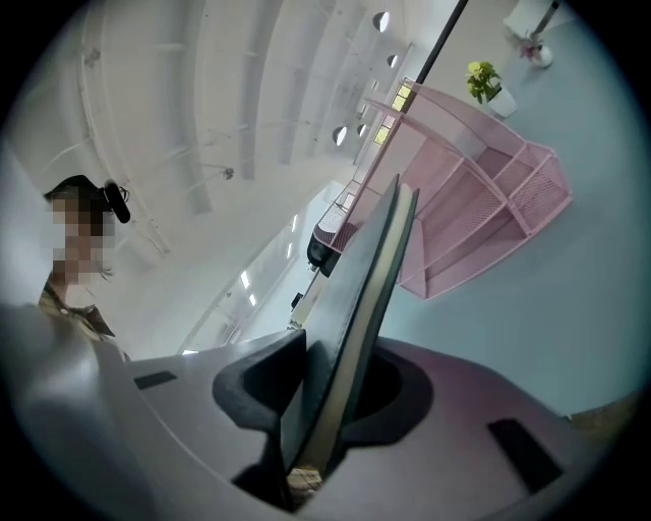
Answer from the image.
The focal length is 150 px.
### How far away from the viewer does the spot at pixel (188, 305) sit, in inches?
70.7 in

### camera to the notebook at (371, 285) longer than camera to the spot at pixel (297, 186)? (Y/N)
N

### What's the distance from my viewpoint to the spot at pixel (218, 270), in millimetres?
2229 mm

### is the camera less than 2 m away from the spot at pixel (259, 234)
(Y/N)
N

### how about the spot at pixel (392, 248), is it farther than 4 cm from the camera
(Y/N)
Y

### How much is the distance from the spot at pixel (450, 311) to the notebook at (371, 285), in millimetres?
259 mm

